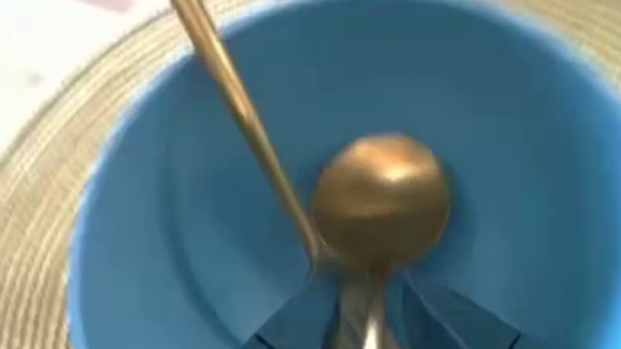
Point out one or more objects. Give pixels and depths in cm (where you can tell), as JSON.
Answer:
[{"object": "fork", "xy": [215, 65]}, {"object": "spoon", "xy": [380, 200], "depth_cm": 16.8}]

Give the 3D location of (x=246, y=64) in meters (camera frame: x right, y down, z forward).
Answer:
(-0.019, -0.033, 0.156)

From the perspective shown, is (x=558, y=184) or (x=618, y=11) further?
(x=618, y=11)

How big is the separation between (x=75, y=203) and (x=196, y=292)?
0.086 meters

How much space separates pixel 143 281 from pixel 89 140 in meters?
0.103

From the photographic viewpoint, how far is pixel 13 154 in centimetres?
23.3

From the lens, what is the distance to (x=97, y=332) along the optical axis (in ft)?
0.429

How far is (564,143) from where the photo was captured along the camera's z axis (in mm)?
132

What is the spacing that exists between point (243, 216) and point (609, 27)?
0.525 feet

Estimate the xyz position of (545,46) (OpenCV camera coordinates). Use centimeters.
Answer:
(5.9, -3.2, 12.9)

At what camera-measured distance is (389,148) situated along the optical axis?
6.72 inches

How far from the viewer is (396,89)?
163 mm

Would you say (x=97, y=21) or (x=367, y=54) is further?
(x=97, y=21)

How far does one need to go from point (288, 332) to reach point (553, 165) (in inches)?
3.83

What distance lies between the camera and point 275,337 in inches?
2.87

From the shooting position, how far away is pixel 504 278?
156 mm

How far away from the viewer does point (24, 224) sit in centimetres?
21.8

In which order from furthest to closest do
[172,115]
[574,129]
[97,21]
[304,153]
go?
[97,21], [304,153], [172,115], [574,129]
